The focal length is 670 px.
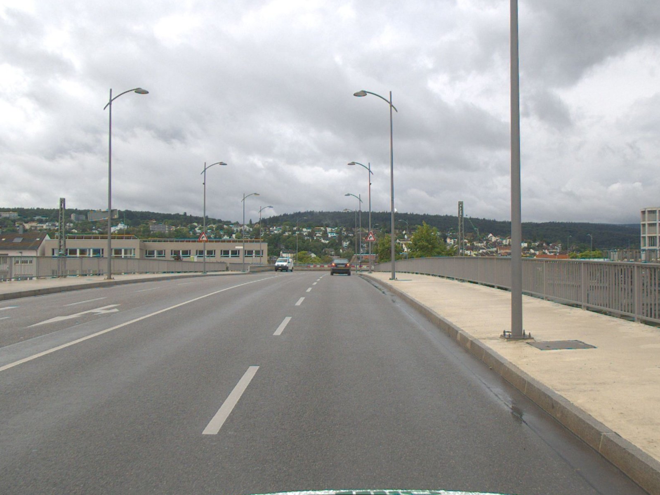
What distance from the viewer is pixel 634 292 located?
11291mm

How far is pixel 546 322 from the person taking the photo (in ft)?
39.5

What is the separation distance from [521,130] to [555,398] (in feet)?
14.7

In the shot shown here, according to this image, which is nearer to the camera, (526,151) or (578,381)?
(578,381)

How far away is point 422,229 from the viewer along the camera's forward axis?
78.8 metres

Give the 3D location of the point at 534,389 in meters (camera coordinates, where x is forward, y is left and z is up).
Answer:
(6.93, -2.15, -1.42)

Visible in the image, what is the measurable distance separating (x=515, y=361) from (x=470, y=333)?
260cm

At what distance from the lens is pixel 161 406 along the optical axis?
6.70 meters

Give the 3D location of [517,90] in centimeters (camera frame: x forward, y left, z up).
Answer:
(974, -276, 221)

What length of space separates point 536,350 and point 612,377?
202cm

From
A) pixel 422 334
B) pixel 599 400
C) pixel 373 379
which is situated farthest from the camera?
pixel 422 334

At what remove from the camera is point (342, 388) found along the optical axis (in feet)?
24.7

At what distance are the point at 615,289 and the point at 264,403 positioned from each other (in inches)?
310

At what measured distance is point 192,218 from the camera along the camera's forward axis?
53850 mm

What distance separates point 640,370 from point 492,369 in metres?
1.86

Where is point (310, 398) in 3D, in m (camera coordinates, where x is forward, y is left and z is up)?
(7.21, 0.21, -1.55)

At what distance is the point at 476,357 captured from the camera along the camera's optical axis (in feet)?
31.5

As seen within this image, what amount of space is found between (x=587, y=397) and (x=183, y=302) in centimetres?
1278

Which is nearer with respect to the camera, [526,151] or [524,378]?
[524,378]

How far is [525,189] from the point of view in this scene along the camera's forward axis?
32.3 ft

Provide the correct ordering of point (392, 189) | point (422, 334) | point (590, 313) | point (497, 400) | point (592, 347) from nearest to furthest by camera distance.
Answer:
point (497, 400)
point (592, 347)
point (422, 334)
point (590, 313)
point (392, 189)

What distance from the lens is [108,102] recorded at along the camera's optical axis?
31801mm

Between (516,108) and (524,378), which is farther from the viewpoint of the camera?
(516,108)
